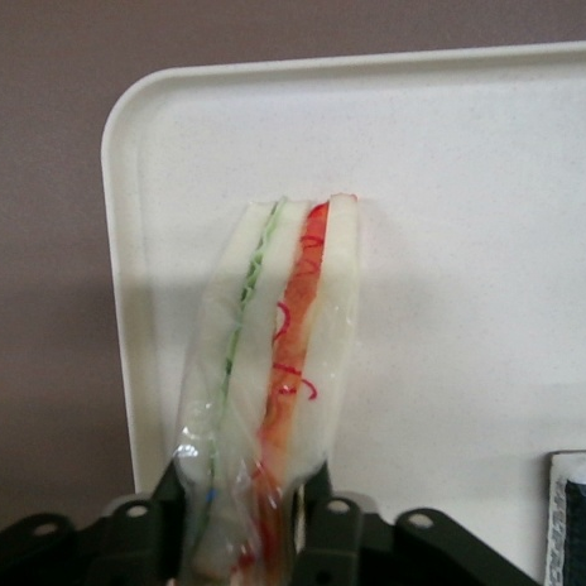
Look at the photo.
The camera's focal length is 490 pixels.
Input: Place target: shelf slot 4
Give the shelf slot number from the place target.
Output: 4
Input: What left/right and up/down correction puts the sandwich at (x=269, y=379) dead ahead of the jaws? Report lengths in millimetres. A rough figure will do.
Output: 0 millimeters left and 34 millimeters up
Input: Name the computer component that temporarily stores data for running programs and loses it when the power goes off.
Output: RAM
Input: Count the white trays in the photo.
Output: One
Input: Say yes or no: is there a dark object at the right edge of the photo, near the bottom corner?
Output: Yes
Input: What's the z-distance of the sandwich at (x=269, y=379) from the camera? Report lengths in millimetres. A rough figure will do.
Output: around 146 millimeters
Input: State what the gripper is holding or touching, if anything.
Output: The gripper is holding a sandwich in clear plastic wrapping.
